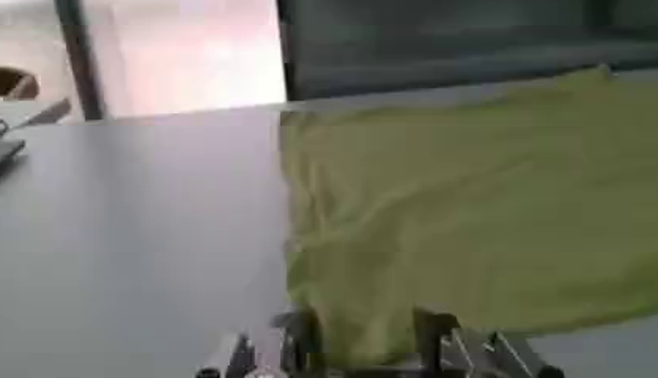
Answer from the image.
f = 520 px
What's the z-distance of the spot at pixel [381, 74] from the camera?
around 120.9 centimeters

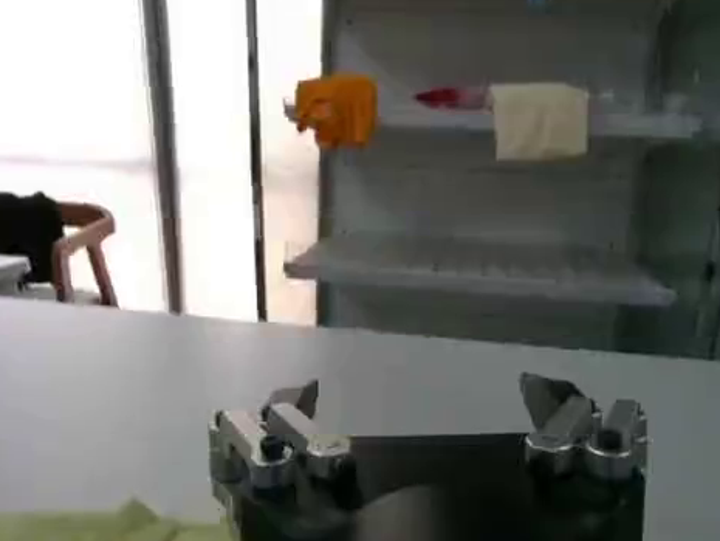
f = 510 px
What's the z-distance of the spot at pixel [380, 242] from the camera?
around 147.3 centimeters

